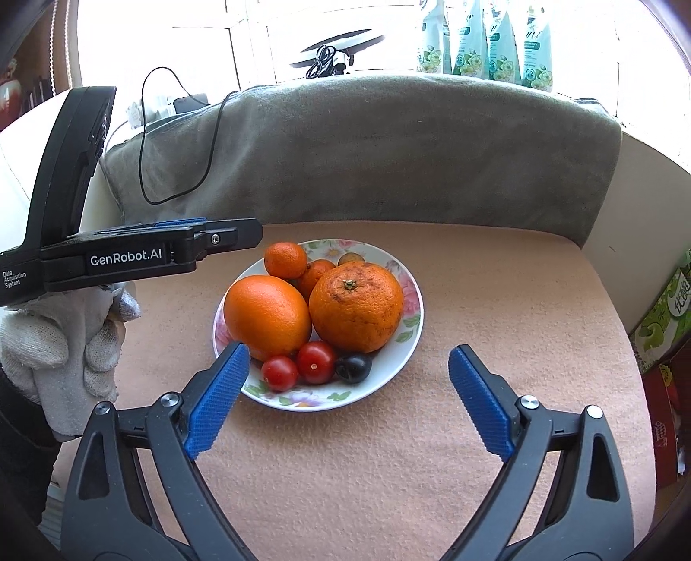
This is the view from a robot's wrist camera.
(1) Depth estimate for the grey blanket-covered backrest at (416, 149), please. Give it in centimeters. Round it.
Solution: about 25cm
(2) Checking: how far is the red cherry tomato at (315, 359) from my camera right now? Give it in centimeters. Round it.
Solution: about 18cm
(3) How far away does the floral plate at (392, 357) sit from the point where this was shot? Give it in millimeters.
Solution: about 181mm
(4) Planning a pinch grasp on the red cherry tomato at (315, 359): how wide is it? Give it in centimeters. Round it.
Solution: about 3cm
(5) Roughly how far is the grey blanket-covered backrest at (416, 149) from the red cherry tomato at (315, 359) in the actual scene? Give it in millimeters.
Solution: about 224mm
